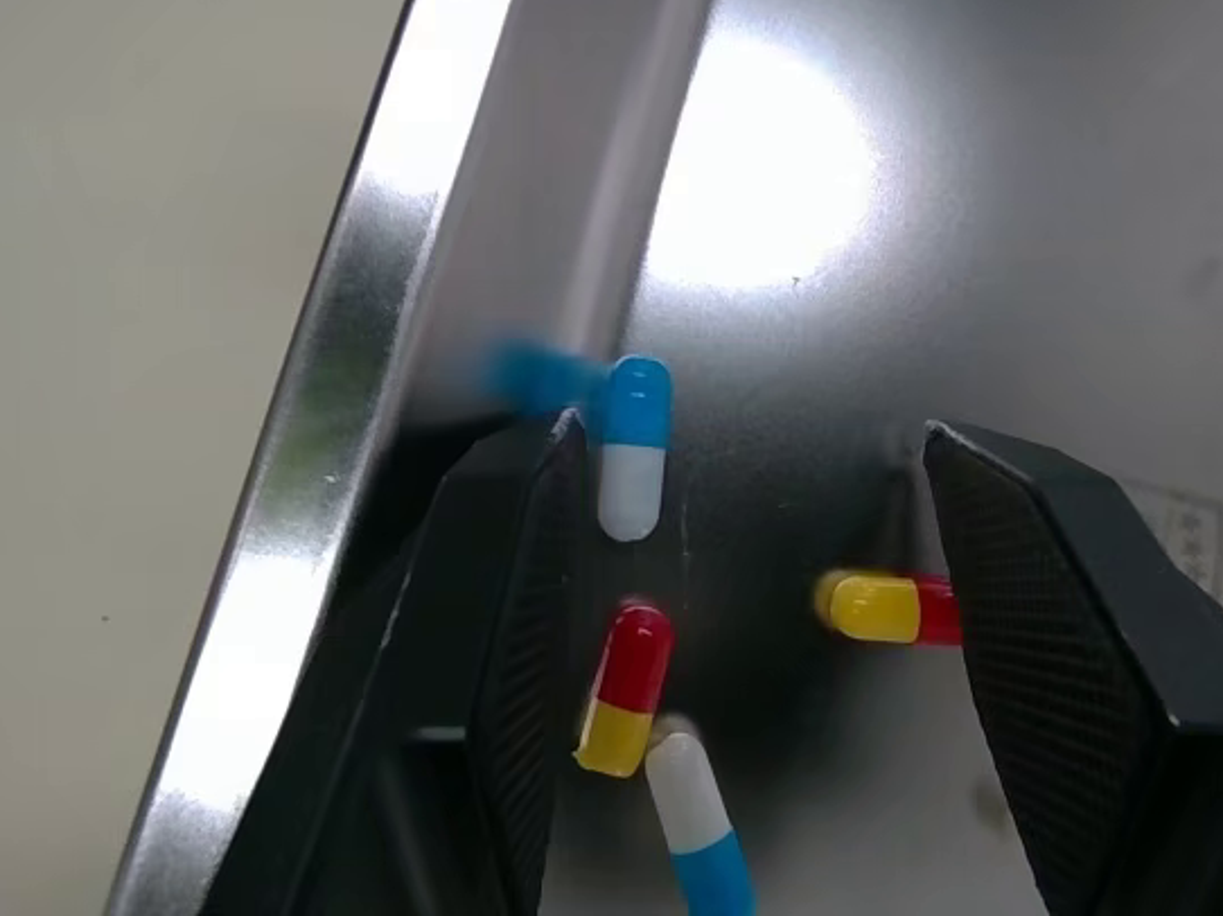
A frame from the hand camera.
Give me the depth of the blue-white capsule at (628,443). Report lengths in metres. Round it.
about 0.10 metres
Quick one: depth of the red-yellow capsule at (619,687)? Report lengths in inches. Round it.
about 4 inches
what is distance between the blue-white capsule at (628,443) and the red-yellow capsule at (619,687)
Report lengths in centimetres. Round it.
about 3 centimetres
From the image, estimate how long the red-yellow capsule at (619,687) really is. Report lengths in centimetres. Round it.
about 2 centimetres
